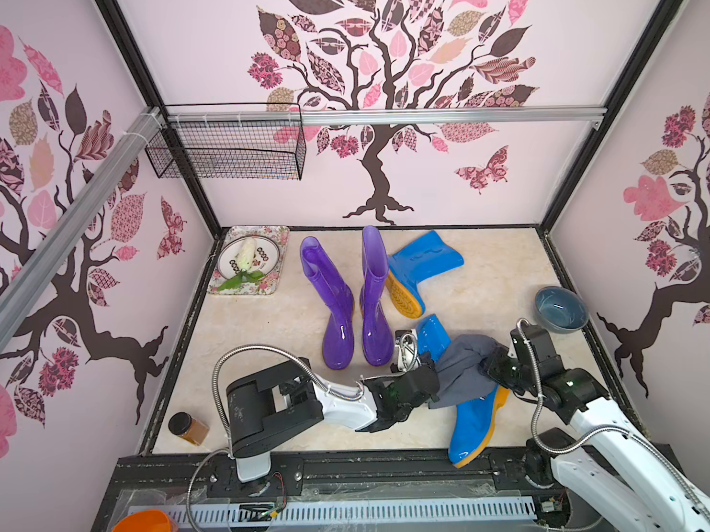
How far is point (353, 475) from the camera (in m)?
0.76
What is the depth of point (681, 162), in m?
0.75
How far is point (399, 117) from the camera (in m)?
0.95
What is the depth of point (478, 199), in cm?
120.4
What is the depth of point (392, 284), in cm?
99.8
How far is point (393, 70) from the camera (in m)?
0.87
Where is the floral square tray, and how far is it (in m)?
(252, 260), 1.098 m
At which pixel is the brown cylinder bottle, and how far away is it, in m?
(188, 428), 0.734 m
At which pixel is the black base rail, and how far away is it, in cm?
(179, 480), 75.5 cm
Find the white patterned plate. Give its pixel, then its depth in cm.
(267, 253), 114.9 cm
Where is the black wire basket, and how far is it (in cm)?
(262, 151), 82.1 cm
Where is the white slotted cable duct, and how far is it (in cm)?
(216, 518), 70.7 cm
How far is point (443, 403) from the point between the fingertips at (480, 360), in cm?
13.6
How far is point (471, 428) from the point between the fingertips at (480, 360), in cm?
15.3
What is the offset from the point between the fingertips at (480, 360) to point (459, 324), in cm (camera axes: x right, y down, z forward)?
-1.0, -6.0, 15.5
